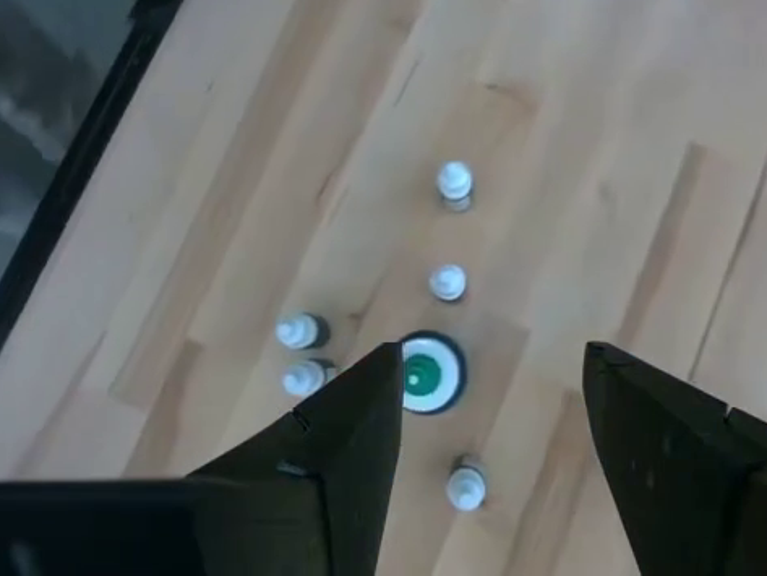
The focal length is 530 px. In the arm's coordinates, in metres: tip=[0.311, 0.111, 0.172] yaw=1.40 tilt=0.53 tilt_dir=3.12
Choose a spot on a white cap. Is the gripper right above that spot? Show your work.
White cap: at (466, 485)
Going straight down, the gripper lands at: (501, 371)
Offset right in the picture ≈ -0.016 m
Offset up in the picture ≈ -0.053 m
Picture right, in the arm's axes = (cos(yaw), sin(yaw)) = (cos(1.40), sin(1.40)) = (0.170, 0.985)
Picture up, in the arm's axes = (-sin(yaw), cos(yaw)) = (-0.985, 0.170)
Move = offset right × picture right + offset up × picture up = -0.016 × (0.170, 0.985) + (-0.053) × (-0.985, 0.170) = (0.049, -0.025) m
Target = tip + move = (0.311, 0.111) + (0.049, -0.025) = (0.360, 0.086) m
Distance to move = √(0.049² + (-0.025)²) = 0.055 m
Lined up (within 0.02 m)? 0.055 ≥ 0.02, so no
